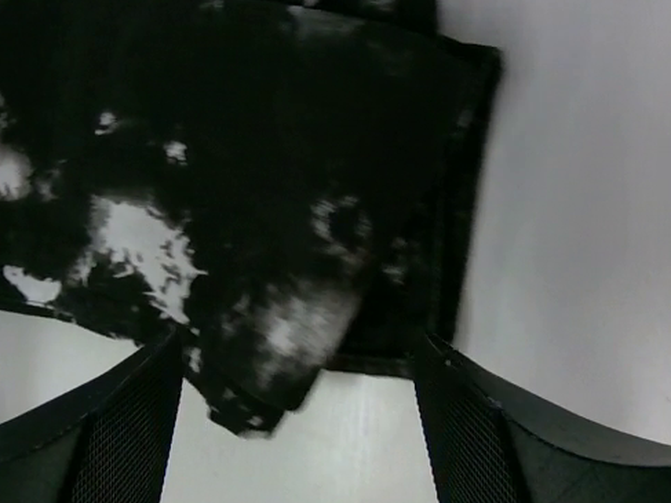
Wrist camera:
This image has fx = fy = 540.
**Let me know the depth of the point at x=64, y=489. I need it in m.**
Roughly 0.074 metres.

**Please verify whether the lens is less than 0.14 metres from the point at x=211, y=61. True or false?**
False.

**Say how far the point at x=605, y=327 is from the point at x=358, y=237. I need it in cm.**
Roughly 12.1 centimetres.

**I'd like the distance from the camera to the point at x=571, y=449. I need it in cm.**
Roughly 7.0 centimetres.

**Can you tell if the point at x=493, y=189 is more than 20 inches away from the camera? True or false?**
False.

